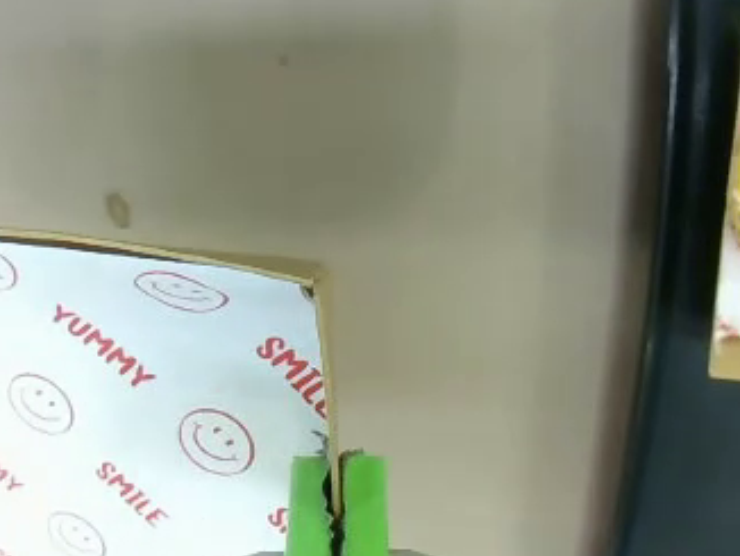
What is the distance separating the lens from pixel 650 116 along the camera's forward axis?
1.041ft

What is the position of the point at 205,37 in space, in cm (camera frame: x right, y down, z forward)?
(-6.6, -9.8, 32.0)

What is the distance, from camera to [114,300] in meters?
0.151

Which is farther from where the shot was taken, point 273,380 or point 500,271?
point 500,271

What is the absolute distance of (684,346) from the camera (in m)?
0.344

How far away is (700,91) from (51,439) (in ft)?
0.886

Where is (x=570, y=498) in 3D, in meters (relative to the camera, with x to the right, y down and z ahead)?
(0.097, 0.105, 0.380)

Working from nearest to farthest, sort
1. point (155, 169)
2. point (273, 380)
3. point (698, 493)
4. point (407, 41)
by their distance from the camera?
point (273, 380) < point (407, 41) < point (155, 169) < point (698, 493)

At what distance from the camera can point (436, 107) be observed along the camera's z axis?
0.323 metres

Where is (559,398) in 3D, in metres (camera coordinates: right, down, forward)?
(0.086, 0.054, 0.362)

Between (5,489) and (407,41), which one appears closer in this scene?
(5,489)

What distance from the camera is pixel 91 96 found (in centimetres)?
33.1

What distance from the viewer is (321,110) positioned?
0.327m

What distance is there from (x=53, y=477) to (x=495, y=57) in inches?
8.98

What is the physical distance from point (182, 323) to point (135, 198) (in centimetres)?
20.6

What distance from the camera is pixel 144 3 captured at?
12.45 inches

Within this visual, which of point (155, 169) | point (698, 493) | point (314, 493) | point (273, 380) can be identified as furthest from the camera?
point (698, 493)

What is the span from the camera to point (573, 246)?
0.338 m

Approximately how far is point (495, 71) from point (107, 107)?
6.36 inches

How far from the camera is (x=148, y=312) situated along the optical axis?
0.500 ft

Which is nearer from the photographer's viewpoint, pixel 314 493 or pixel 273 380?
pixel 314 493

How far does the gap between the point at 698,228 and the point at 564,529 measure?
0.162 m
